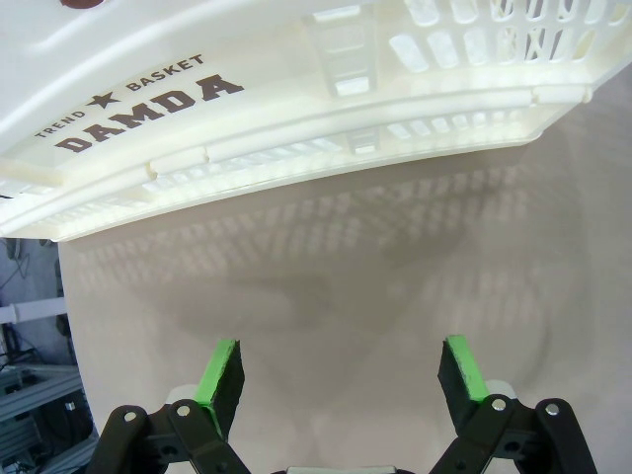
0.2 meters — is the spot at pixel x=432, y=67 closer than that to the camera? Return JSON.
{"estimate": true}
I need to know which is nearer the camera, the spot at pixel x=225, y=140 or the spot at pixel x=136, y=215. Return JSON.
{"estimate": "spot at pixel x=225, y=140"}
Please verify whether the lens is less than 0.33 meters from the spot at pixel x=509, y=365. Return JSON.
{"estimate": true}
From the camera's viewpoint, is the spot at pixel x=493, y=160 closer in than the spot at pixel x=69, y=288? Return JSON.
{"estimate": true}
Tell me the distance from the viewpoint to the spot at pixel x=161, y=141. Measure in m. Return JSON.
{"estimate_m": 0.127}
